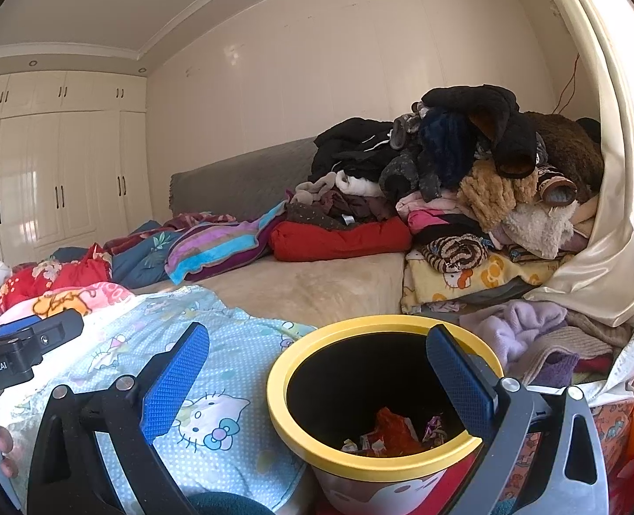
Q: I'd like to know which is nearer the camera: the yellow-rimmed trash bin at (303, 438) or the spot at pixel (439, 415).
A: The yellow-rimmed trash bin at (303, 438)
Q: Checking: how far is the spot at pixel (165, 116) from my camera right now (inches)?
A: Roughly 93.6 inches
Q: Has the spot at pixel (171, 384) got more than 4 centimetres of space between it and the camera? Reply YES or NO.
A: YES
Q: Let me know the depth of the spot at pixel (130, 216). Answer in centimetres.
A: Roughly 254.9 centimetres
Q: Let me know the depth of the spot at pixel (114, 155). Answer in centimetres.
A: Roughly 224.7 centimetres
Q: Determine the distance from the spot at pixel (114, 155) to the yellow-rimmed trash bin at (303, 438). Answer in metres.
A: Roughly 3.338 metres
